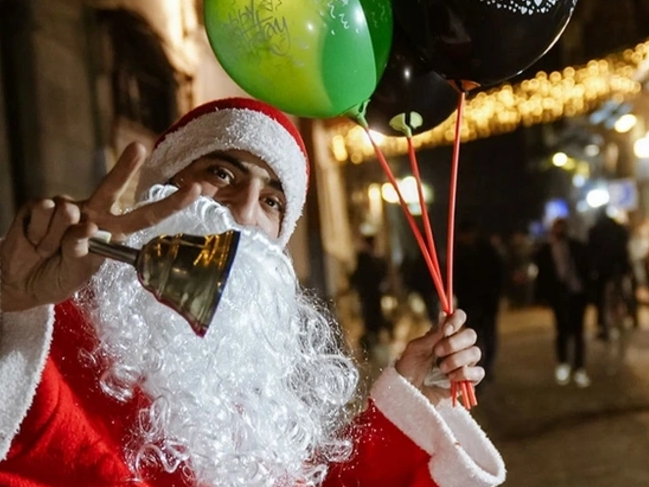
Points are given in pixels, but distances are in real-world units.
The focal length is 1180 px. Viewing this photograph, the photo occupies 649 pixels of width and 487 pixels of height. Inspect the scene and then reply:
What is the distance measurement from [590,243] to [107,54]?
21.7ft

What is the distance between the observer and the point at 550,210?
149ft

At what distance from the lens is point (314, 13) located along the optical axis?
2529mm

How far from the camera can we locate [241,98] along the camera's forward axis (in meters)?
2.34

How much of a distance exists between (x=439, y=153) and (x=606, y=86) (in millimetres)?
27438

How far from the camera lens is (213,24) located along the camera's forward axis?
2.70 meters

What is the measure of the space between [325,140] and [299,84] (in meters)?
26.6

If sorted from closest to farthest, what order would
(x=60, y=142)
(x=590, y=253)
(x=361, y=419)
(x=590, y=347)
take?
(x=361, y=419) → (x=60, y=142) → (x=590, y=253) → (x=590, y=347)

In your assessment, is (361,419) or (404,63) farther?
(404,63)

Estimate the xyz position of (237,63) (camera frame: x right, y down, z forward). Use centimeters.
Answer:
(-19, -40, 268)

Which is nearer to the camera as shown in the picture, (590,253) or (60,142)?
(60,142)

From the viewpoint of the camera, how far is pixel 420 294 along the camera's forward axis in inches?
644

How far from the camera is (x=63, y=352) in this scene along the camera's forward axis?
6.22 feet

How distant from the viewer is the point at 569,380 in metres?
13.7

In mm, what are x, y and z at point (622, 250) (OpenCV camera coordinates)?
(3857, 86, 14995)

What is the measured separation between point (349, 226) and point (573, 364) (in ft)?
89.1

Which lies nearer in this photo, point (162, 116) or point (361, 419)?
point (361, 419)

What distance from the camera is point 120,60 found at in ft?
35.8

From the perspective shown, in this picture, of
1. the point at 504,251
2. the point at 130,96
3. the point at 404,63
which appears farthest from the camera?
the point at 504,251

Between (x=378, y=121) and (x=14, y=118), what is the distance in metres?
5.77

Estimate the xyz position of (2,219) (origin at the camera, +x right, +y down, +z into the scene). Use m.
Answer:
(-2.04, -0.15, 7.72)

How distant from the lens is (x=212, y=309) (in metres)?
1.61

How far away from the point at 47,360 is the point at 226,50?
1122 millimetres
